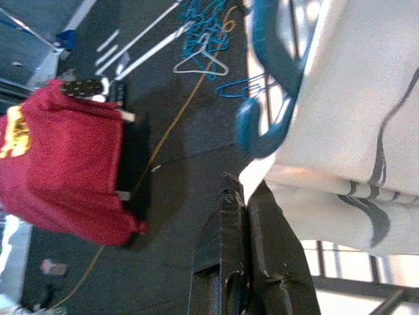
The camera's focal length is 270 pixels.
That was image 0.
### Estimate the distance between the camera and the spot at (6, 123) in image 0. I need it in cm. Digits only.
126.5

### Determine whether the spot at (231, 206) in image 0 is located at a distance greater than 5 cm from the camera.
yep

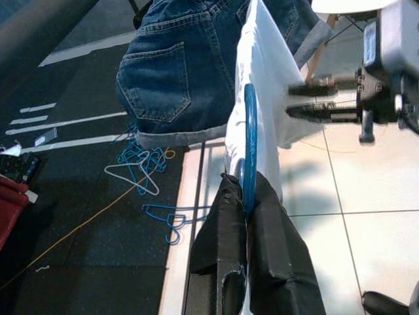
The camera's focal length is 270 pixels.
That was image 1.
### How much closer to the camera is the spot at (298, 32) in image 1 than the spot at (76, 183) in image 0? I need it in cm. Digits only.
50.8

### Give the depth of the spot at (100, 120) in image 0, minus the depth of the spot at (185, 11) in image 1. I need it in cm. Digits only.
72.1

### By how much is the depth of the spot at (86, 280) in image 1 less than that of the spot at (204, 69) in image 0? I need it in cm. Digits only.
15.4

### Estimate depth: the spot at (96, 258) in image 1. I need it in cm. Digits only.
106.2

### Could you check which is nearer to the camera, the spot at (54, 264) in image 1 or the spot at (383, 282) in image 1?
spot at (383, 282) in image 1

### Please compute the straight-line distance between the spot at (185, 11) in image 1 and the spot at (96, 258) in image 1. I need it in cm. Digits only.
100.2

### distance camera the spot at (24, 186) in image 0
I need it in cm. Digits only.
106.9

